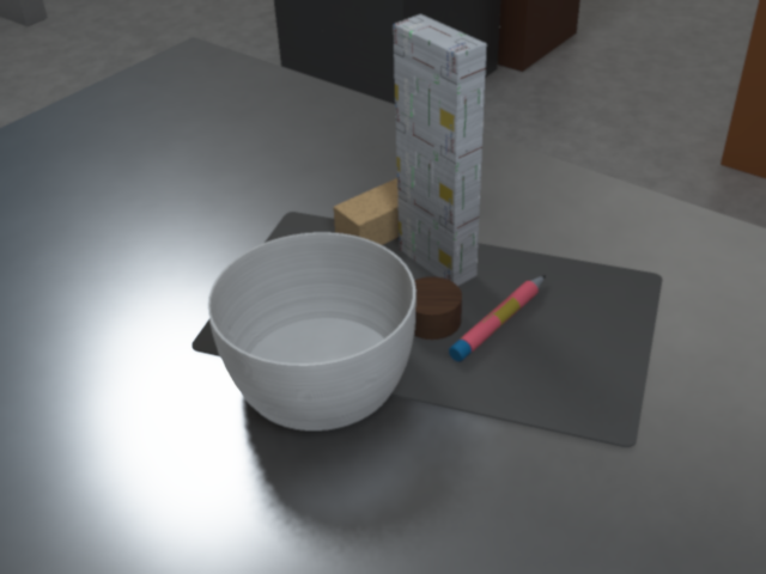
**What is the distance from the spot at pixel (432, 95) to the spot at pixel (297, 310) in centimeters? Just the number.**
21.6

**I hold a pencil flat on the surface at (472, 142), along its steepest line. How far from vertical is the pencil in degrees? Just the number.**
0

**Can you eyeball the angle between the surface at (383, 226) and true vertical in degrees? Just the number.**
0

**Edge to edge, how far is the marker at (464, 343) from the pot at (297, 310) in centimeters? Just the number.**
3.7

